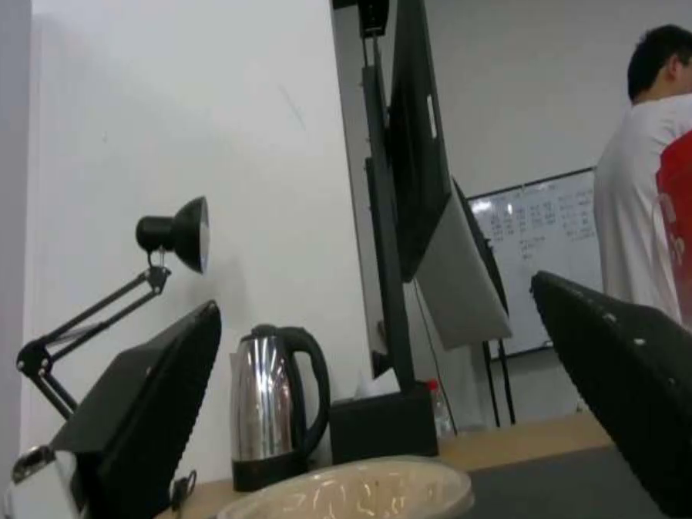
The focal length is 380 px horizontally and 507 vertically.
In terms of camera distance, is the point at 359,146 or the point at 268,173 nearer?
the point at 268,173

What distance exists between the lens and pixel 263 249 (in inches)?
35.32

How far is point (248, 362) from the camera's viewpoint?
2.442 ft

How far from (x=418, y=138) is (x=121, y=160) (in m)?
0.744

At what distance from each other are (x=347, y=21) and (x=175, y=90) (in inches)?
98.59

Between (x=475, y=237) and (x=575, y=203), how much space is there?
1424mm

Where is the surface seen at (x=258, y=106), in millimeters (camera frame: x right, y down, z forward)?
(-216, -285, 936)

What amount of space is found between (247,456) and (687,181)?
2.378ft

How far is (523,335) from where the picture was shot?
8.926 ft

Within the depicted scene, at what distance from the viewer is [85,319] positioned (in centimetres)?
82.1

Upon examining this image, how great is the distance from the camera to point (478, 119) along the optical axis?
9.590 ft

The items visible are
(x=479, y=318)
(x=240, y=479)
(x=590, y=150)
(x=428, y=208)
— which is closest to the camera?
(x=240, y=479)

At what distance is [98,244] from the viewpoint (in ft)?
2.971

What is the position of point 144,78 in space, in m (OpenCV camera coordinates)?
(-0.512, -0.346, 0.949)

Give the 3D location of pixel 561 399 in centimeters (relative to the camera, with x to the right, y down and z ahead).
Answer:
(157.5, 76.5, 271.3)

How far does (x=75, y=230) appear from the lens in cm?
90.9

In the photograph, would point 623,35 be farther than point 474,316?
Yes

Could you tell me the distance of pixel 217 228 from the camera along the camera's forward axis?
904 millimetres

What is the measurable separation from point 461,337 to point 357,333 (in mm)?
1352

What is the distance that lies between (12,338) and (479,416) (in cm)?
271.4

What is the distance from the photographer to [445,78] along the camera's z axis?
2993 mm

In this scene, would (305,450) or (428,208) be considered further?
(428,208)

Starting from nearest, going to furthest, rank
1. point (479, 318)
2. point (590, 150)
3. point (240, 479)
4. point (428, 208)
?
1. point (240, 479)
2. point (428, 208)
3. point (479, 318)
4. point (590, 150)
